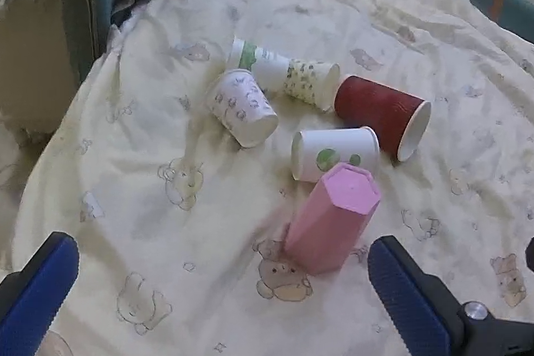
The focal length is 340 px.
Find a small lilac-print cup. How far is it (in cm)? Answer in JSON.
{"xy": [234, 99], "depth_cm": 37.9}
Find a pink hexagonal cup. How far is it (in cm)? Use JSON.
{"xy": [335, 212], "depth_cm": 24.5}
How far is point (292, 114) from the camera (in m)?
0.46
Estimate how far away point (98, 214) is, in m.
0.26
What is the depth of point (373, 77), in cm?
54.3
